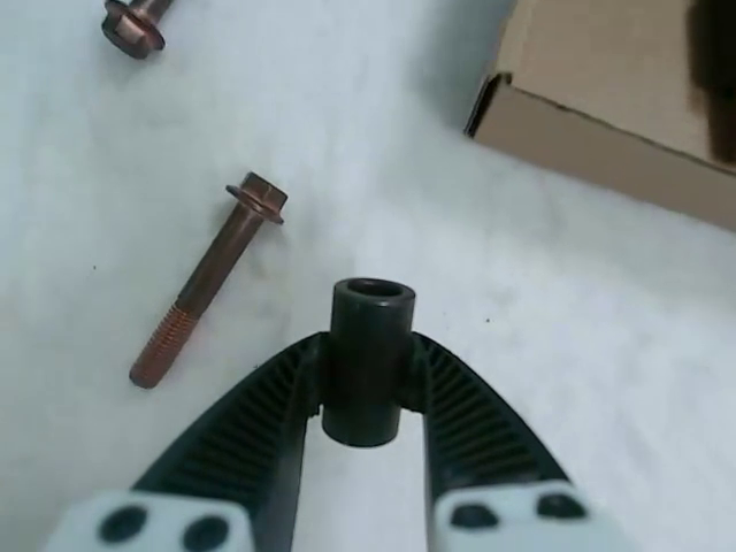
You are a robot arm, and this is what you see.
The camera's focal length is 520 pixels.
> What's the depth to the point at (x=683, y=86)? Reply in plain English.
From the lens, the point at (x=683, y=86) is about 17.7 centimeters away.
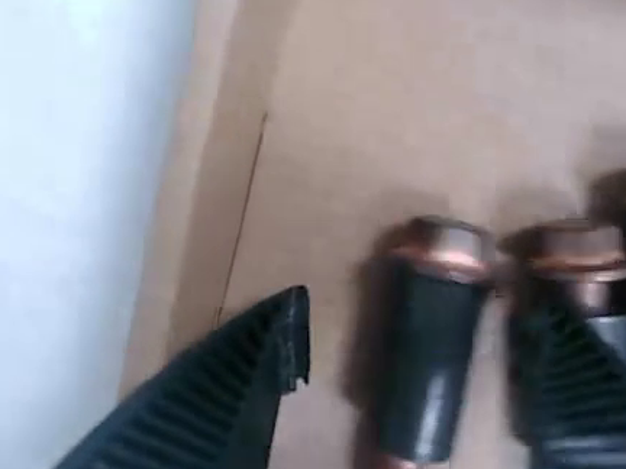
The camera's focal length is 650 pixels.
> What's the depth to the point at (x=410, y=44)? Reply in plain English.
From the lens, the point at (x=410, y=44) is about 13.4 centimeters away.
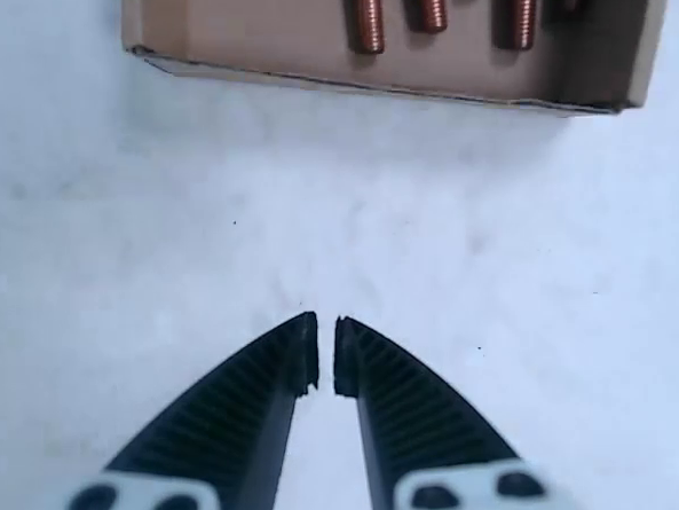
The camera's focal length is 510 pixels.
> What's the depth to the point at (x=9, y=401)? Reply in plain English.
From the lens, the point at (x=9, y=401) is about 21.6 centimeters away.
